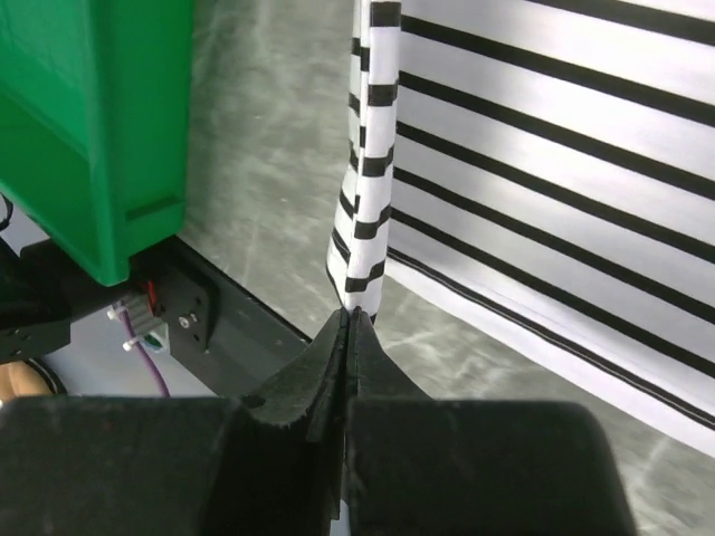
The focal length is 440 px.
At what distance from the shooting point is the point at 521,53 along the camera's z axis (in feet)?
0.480

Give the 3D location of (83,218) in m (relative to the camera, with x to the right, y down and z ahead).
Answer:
(-0.182, -0.031, 0.280)

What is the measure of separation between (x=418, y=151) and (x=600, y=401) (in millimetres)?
129

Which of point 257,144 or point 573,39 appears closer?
point 573,39

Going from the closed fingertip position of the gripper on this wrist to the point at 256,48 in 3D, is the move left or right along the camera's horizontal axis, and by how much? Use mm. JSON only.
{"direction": "left", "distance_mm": 47}

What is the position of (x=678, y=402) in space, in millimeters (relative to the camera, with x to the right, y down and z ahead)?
(118, 52, 164)

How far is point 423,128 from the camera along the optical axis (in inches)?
6.96

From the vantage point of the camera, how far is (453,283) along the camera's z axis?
19.9cm

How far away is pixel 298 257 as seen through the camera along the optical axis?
25.1cm

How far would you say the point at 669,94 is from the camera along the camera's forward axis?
12.9 cm

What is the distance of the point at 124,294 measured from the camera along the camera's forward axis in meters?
0.339

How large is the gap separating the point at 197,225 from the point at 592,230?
0.785 feet

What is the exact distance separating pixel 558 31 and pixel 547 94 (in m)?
0.019

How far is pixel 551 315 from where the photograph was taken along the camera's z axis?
17.9 cm

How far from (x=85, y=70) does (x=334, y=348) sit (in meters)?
0.169

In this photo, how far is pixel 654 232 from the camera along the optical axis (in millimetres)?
146

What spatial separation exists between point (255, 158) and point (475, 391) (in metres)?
0.168

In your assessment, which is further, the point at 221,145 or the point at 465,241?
the point at 221,145

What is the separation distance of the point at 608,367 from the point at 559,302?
33mm

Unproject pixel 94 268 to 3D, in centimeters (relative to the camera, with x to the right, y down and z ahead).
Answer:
(-16.3, 0.2, 26.0)

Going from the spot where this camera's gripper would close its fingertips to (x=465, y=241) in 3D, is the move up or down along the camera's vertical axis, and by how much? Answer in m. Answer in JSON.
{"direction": "up", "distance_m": 0.029}

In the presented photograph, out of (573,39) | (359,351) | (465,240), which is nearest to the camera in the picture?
(359,351)

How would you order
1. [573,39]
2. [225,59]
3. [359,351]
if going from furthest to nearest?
1. [225,59]
2. [573,39]
3. [359,351]

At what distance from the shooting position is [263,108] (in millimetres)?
220

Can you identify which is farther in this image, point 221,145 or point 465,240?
point 221,145

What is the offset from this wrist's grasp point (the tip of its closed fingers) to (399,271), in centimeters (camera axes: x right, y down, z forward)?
(2.1, -1.6, 6.4)

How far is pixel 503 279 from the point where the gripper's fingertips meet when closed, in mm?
73
